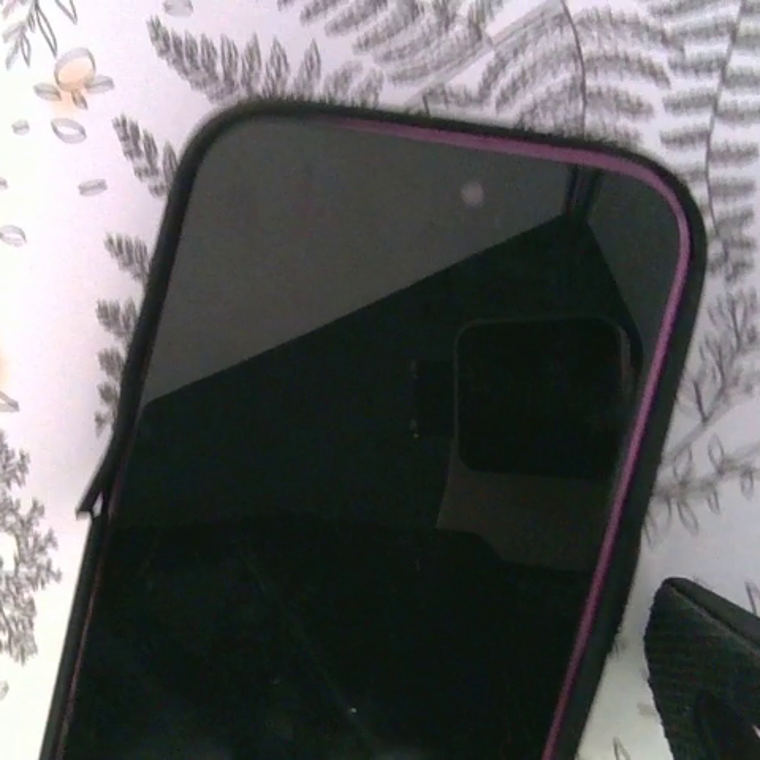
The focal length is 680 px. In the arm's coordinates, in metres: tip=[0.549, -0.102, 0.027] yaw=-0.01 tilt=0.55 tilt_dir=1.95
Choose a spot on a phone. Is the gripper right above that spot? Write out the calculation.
Phone: at (368, 494)
Where the gripper would land: (324, 619)
Error right in the image ≈ 0.007 m
Error up in the image ≈ 0.018 m
Image right, in the arm's axes = (cos(yaw), sin(yaw)) = (cos(-0.01), sin(-0.01)) = (1.000, -0.010)
Image up, in the arm's axes = (-sin(yaw), cos(yaw)) = (0.010, 1.000)
Move = error right * image right + error up * image up = 0.007 * (1.000, -0.010) + 0.018 * (0.010, 1.000) = (0.007, 0.018) m
Goal = tip + move = (0.549, -0.102) + (0.007, 0.018) = (0.556, -0.084) m
Length of the move = sqrt(0.007^2 + 0.018^2) = 0.019 m
Lined up (within 0.02 m)? 0.019 < 0.02, so yes
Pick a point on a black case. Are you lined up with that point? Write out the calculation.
Black case: at (260, 110)
Where the gripper would land: (324, 619)
Error right in the image ≈ -0.009 m
Error up in the image ≈ 0.077 m
Image right, in the arm's axes = (cos(yaw), sin(yaw)) = (cos(-0.01), sin(-0.01)) = (1.000, -0.010)
Image up, in the arm's axes = (-sin(yaw), cos(yaw)) = (0.010, 1.000)
Move = error right * image right + error up * image up = -0.009 * (1.000, -0.010) + 0.077 * (0.010, 1.000) = (-0.008, 0.077) m
Goal = tip + move = (0.549, -0.102) + (-0.008, 0.077) = (0.541, -0.025) m
Length of the move = sqrt((-0.008)^2 + 0.077^2) = 0.077 m
Lined up (within 0.02 m)? 0.077 >= 0.02, so no
